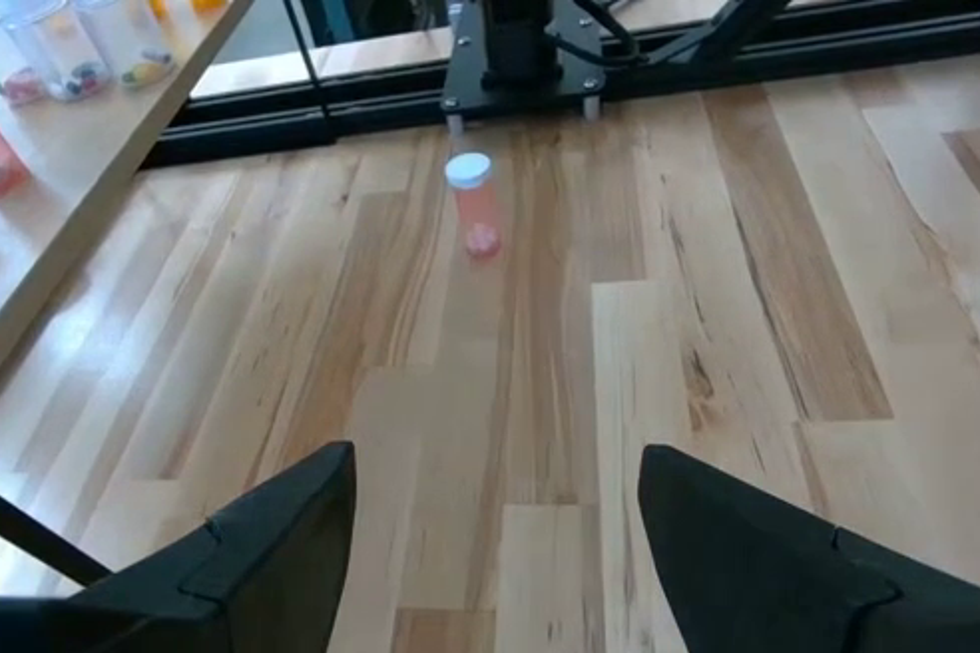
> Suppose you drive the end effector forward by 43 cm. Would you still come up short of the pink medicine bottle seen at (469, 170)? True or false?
false
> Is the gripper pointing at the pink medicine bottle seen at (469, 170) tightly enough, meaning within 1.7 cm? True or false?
false
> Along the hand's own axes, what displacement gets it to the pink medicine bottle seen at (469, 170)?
0.2 cm to the left, 3.4 cm up and 29.0 cm forward
